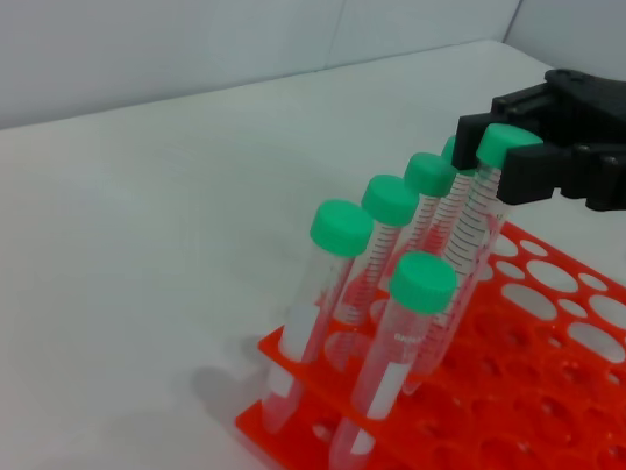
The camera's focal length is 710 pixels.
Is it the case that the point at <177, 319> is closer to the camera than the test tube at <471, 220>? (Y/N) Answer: N
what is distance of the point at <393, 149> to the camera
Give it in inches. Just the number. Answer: 23
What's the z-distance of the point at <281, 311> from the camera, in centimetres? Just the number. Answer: 37
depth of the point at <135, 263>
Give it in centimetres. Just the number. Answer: 37
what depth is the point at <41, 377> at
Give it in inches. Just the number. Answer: 11
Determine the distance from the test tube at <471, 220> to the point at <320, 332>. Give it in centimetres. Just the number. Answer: 8
